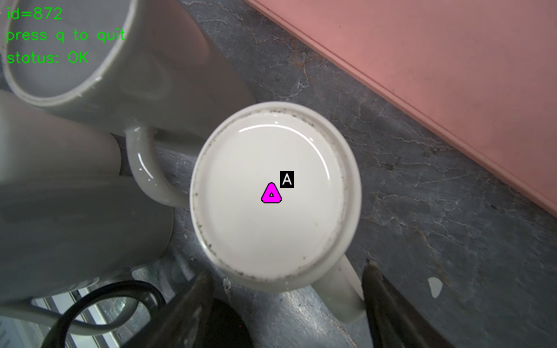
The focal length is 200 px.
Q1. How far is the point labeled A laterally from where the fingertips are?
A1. From here, 0.5 centimeters to the left.

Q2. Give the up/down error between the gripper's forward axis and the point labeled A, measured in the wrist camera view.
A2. 3.8 centimeters up in the tool frame.

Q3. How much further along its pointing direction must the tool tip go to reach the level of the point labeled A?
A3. Close to 1.3 centimeters.

